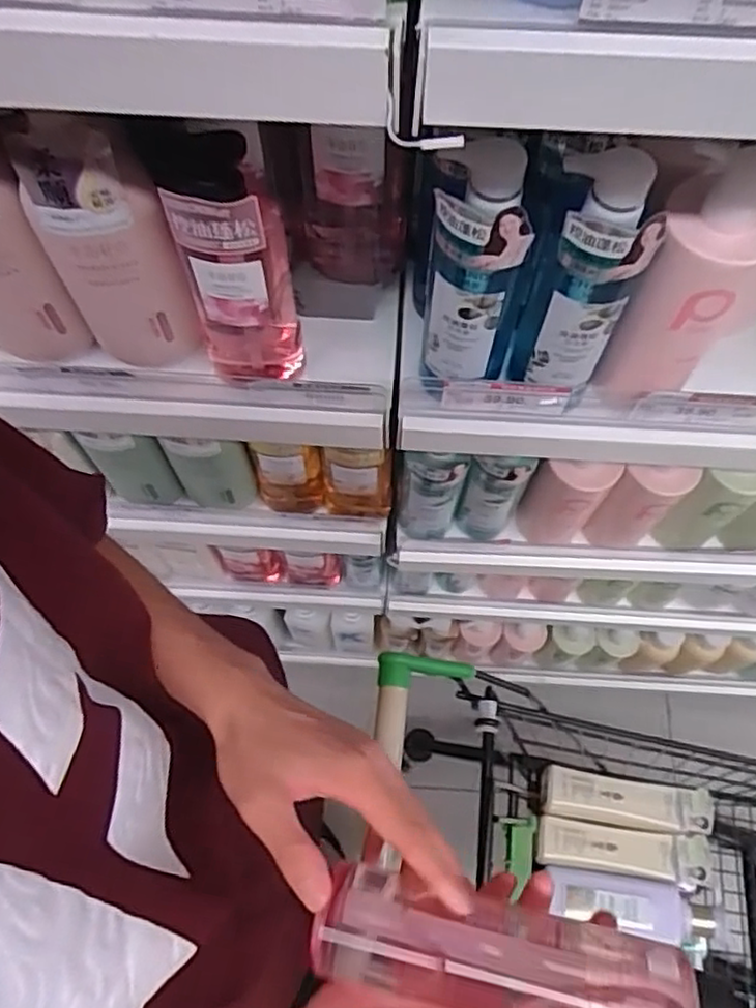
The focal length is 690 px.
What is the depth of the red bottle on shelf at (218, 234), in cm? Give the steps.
Edge pixels: (183, 125), (273, 380)
True span ≈ 20.2 cm
Apparent span = √((273 - 183)² + (380 - 125)²) = 270 px
Distance from the camera = focal length × true span / apparent span = 690 × 20.2 / 270 = 51.6 cm
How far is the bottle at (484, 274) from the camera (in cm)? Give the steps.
Edge pixels: (490, 136), (469, 381)
True span ≈ 17.3 cm
Apparent span = √((490 - 469)² + (381 - 136)²) = 246 px
Distance from the camera = focal length × true span / apparent span = 690 × 17.3 / 246 = 48.5 cm
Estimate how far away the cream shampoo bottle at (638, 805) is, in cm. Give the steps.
Edge pixels: (541, 789), (714, 818)
True span ≈ 24.6 cm
Apparent span = √((714 - 541)² + (818 - 789)²) = 175 px
Distance from the camera = focal length × true span / apparent span = 690 × 24.6 / 175 = 97.0 cm
